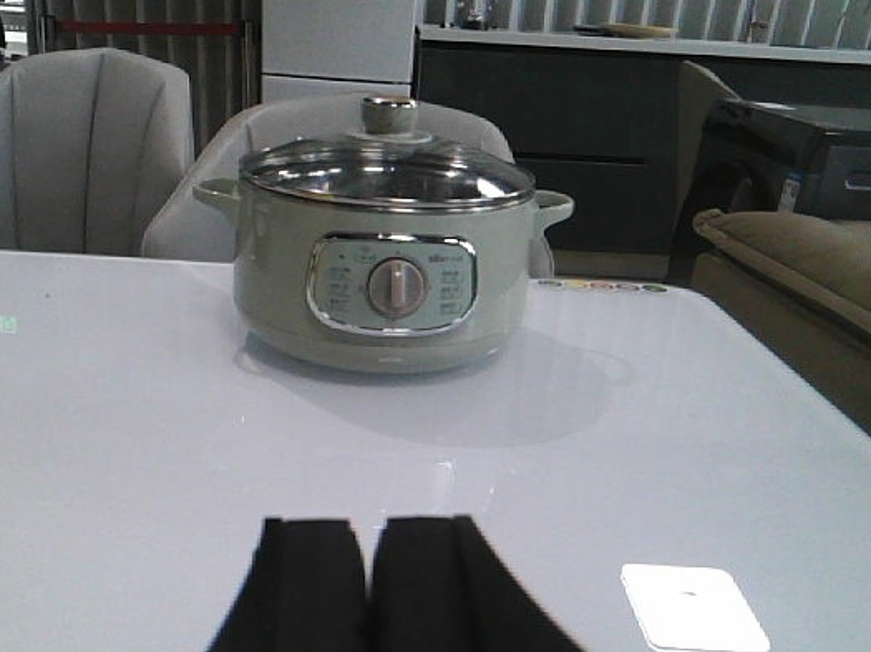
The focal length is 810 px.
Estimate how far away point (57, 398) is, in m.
0.576
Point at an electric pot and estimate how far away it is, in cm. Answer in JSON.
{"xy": [389, 239], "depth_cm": 55.9}
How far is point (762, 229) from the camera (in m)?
1.518
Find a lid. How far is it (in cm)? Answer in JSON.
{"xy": [392, 145], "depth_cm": 63.5}
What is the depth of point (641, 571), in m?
0.421
